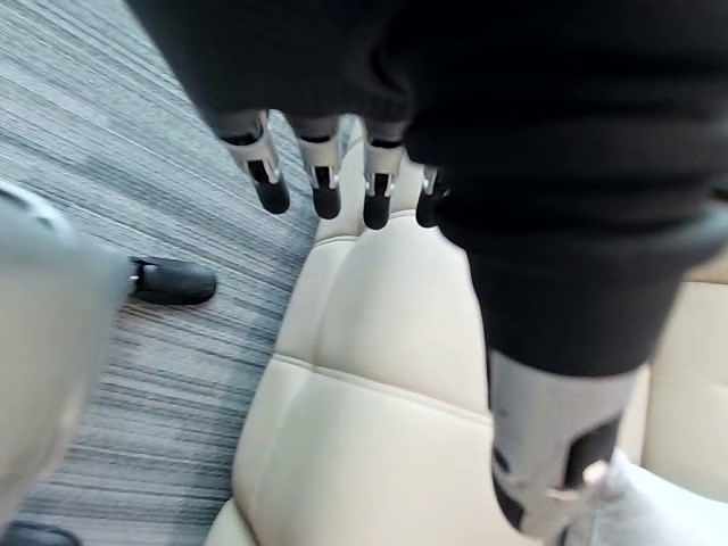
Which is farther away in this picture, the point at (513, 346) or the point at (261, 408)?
the point at (261, 408)
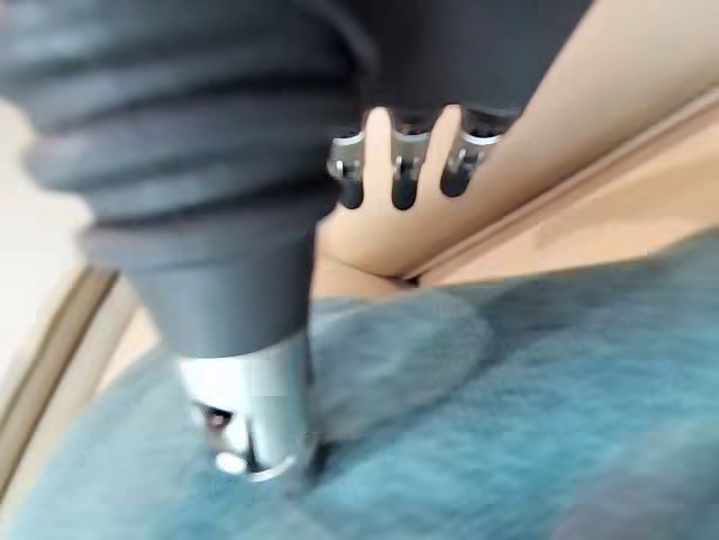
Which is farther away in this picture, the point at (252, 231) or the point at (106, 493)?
the point at (106, 493)
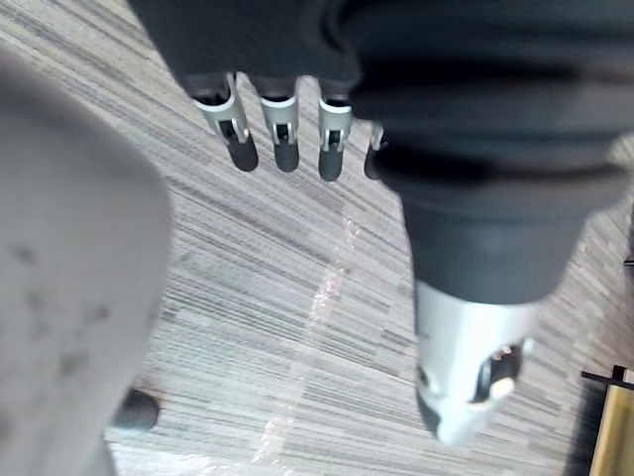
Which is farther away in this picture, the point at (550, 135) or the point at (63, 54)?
the point at (63, 54)
